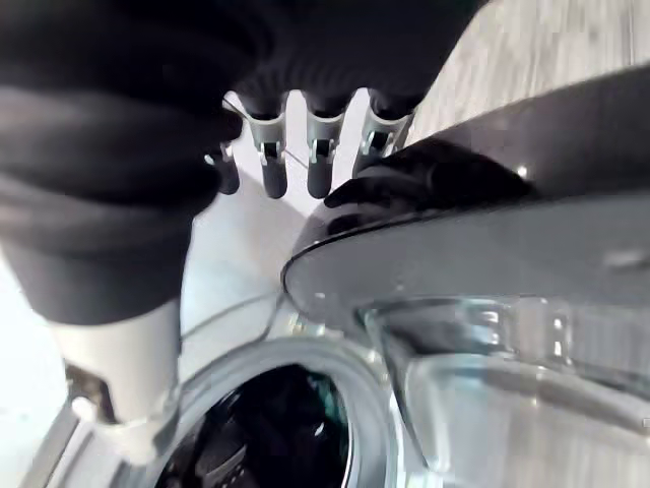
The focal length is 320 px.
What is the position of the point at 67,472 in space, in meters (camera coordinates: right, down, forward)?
(-0.228, 0.191, 0.288)

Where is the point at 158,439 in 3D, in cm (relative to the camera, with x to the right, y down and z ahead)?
(-4.9, 5.5, 9.9)

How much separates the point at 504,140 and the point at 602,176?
0.024 metres

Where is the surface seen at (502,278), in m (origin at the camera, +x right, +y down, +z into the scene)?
(0.057, 0.005, 0.098)

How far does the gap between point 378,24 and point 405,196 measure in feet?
0.148

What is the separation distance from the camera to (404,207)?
95mm

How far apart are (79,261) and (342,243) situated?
0.079 m

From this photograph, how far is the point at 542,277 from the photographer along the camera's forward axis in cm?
9.1

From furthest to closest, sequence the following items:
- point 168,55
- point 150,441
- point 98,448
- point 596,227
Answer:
point 98,448 > point 150,441 > point 596,227 > point 168,55

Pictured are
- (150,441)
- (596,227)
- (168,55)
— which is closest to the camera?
(168,55)

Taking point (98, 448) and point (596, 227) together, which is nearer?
point (596, 227)

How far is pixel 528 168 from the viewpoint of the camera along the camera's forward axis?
7.3cm

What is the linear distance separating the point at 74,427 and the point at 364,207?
36.8 centimetres

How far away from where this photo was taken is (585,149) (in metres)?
0.067

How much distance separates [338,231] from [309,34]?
6.4 centimetres

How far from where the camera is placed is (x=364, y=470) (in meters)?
0.511

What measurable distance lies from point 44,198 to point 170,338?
45 millimetres

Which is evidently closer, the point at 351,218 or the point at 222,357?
the point at 351,218

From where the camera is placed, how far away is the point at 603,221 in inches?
2.69

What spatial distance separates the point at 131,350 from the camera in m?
0.076

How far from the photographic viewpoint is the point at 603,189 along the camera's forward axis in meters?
0.062

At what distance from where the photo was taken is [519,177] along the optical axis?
2.91 inches

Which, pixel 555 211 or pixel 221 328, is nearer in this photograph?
pixel 555 211
